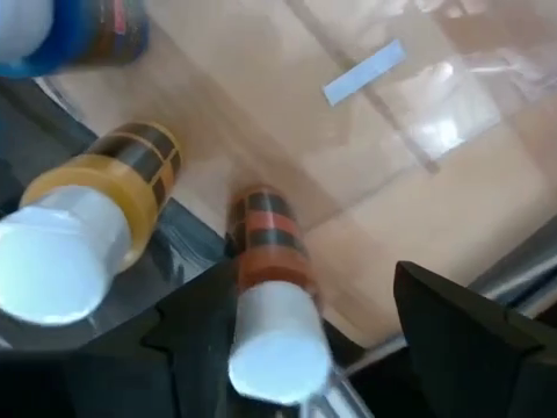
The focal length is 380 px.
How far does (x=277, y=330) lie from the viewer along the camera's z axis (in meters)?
0.09

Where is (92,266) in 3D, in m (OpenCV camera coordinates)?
(-0.040, 0.012, 0.080)

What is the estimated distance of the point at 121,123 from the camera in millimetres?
169

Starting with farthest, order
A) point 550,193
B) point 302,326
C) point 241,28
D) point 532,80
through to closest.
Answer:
point 550,193
point 532,80
point 241,28
point 302,326

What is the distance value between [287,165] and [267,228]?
0.05 meters

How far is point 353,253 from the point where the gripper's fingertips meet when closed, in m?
0.10

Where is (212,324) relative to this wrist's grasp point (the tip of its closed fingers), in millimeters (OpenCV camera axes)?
(-25, 6, -29)

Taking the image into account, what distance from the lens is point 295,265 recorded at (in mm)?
122

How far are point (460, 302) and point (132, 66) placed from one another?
0.15 meters

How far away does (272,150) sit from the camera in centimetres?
18.1

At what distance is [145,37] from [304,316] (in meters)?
0.13

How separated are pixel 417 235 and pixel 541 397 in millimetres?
159

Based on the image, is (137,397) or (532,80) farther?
(532,80)

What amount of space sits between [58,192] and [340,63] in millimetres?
128

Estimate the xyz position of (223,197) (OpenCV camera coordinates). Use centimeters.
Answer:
(-2.7, -0.5, 18.8)

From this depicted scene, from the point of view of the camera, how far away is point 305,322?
9.9cm

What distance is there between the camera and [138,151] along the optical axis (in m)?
0.13

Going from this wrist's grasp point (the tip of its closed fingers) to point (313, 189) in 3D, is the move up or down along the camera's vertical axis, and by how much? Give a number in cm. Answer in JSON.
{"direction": "up", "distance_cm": 2.9}

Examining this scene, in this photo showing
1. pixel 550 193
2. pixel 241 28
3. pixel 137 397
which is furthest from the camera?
pixel 550 193

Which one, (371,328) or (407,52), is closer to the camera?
(407,52)

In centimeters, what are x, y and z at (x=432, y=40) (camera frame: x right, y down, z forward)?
(6.9, -7.6, 16.8)

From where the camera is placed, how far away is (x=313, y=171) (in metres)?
0.19

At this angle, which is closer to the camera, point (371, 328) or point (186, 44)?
point (186, 44)

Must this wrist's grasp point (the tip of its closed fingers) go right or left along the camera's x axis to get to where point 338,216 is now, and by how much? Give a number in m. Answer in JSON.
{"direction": "right", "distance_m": 0.020}

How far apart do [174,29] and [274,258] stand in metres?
0.10

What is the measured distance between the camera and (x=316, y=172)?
18.7cm

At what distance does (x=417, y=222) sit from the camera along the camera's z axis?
0.671 feet
